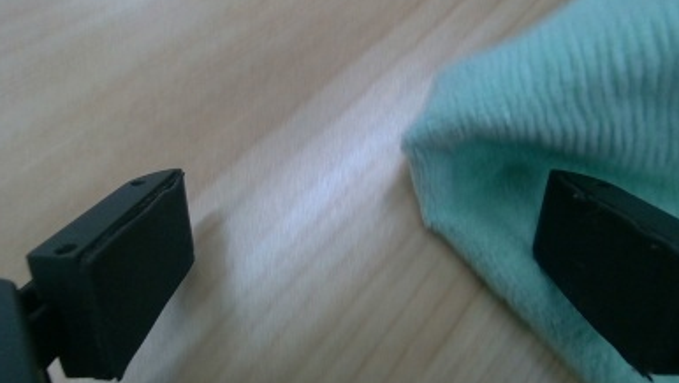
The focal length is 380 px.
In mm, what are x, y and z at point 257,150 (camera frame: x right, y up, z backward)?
(-25, 13, -116)

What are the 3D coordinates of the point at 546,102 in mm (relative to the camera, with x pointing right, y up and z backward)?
(47, 20, -87)

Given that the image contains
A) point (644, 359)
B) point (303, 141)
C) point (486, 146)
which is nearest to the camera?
point (644, 359)

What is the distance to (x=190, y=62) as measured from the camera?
12.6cm

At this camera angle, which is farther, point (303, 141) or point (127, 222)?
point (303, 141)

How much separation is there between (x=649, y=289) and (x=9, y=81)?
0.173 m

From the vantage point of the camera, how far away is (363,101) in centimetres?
12.4

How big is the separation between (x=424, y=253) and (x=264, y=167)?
53 mm

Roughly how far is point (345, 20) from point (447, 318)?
104mm

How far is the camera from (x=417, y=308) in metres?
0.102

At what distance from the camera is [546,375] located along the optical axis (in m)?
0.098

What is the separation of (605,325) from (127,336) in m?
0.087

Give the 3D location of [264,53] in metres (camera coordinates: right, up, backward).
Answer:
(-0.025, 0.047, -0.129)

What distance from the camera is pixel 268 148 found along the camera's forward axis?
116 mm

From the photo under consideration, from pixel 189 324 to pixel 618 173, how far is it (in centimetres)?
11.3

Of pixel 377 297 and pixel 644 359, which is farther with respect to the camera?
pixel 377 297

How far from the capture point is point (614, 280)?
0.221ft

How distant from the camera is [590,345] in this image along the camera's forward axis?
8.5cm

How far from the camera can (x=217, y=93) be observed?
0.122m

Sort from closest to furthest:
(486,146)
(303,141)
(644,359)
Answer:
(644,359)
(486,146)
(303,141)

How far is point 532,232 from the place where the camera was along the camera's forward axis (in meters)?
0.094

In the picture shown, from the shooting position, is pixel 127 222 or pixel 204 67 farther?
pixel 204 67

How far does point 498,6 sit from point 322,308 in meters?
0.126
